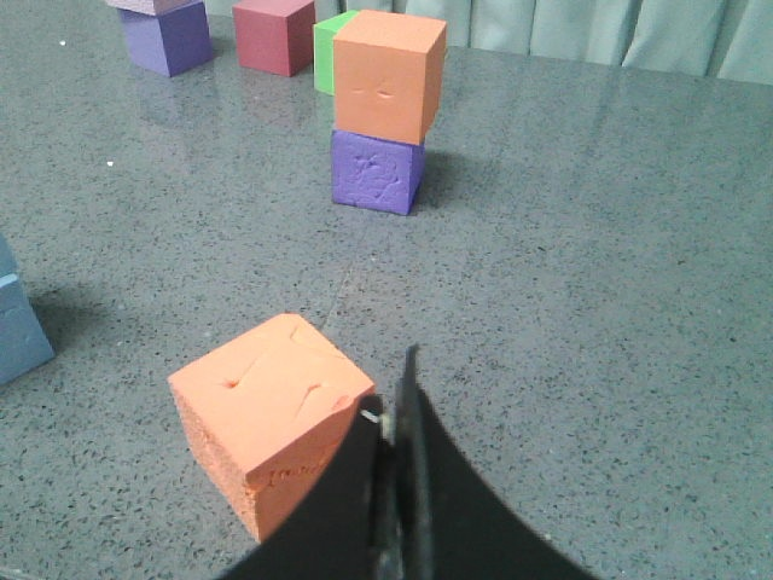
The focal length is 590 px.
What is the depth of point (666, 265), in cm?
40.7
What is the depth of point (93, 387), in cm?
31.5
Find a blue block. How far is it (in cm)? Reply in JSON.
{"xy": [25, 349], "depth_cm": 31.3}
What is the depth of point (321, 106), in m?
0.57
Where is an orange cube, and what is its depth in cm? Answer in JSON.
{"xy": [388, 54], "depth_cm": 36.5}
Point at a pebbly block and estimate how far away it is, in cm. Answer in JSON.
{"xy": [377, 172], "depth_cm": 42.1}
